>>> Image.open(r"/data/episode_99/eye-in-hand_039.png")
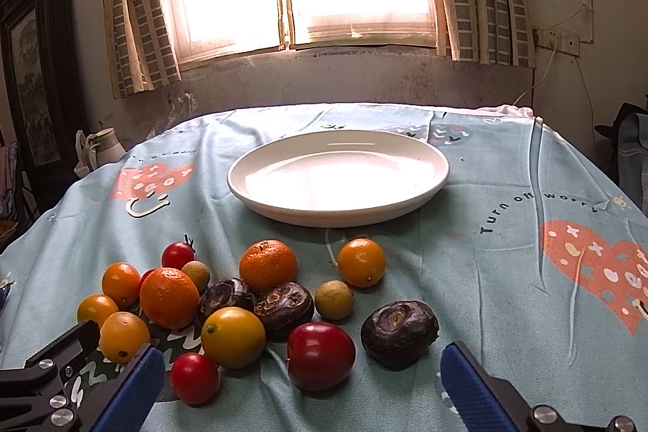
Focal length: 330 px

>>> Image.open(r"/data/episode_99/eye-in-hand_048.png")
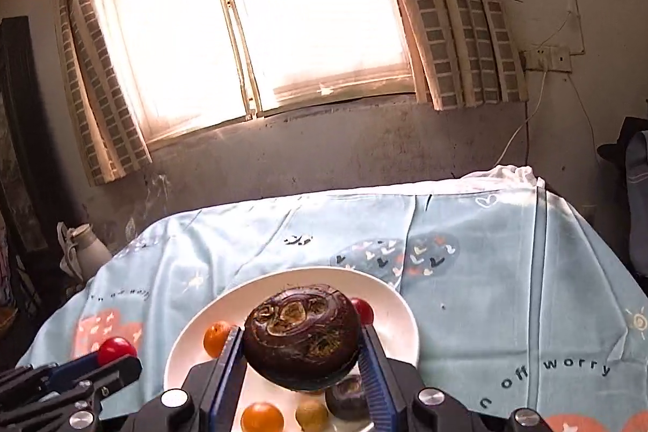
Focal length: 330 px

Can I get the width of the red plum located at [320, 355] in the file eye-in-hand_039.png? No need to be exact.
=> 4 cm.
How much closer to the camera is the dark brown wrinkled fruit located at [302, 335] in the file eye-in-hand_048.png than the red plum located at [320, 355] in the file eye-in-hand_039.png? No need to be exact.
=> 6 cm.
